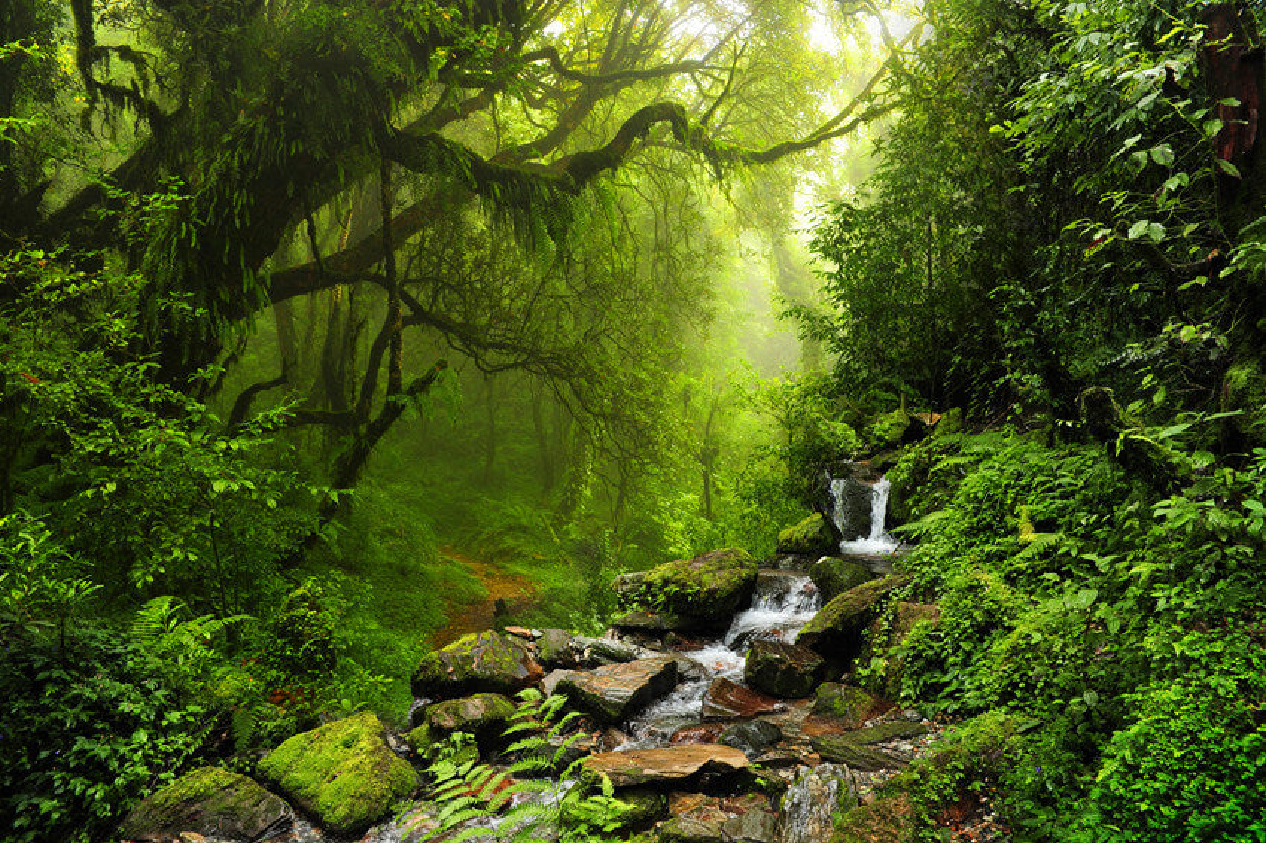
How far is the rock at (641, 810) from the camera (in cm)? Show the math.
Edge pixels: (615, 797), (666, 797)
Real size ≈ 37.7 cm
Size in pixels = 666 − 615 = 51 px
Focal length ≈ 600 px
Distance = focal length × real size ÷ size in pixels = 600 × 37.7 ÷ 51 = 443.5 cm
